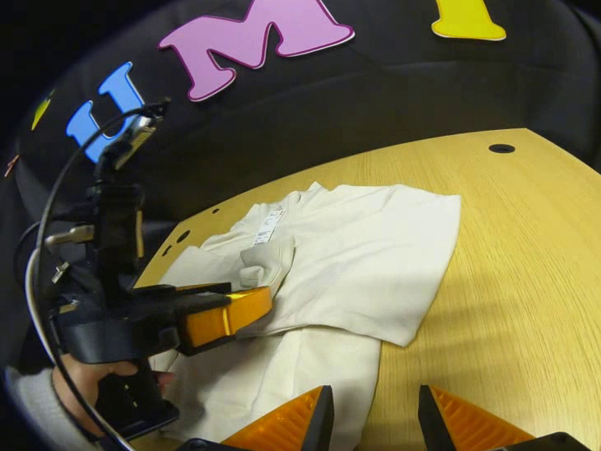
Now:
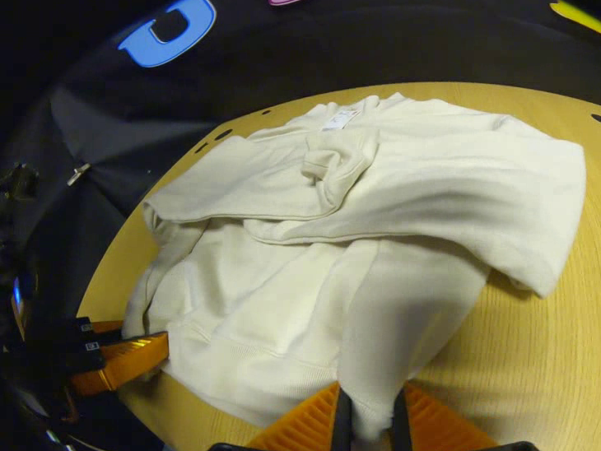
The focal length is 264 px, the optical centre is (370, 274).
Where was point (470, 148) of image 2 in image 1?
[360, 236]
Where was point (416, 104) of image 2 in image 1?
[328, 194]
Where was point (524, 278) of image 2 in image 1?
[386, 343]
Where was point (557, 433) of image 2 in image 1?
hidden
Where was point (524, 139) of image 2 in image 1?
[407, 211]
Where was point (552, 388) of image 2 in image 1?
hidden
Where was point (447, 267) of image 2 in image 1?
[337, 343]
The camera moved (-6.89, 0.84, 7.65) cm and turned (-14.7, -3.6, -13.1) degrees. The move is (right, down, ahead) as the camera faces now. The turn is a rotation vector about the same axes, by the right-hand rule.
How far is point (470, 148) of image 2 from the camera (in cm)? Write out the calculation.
In image 1: (360, 236)
Lens distortion: too large to triangulate
Depth by eye ≈ 21.7 cm
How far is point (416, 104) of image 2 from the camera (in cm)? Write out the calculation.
In image 1: (328, 194)
Lens distortion: too large to triangulate
Depth by eye ≈ 31.0 cm
